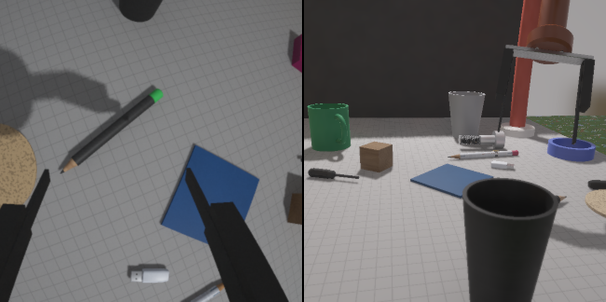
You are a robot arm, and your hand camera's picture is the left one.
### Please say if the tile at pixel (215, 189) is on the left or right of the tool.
right

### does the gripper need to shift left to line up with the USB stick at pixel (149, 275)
no

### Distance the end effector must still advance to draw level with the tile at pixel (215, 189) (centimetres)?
roughly 7.0 centimetres

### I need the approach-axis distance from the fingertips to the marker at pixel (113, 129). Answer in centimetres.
roughly 8.7 centimetres

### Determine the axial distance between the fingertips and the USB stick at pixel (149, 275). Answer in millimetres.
roughly 13 millimetres

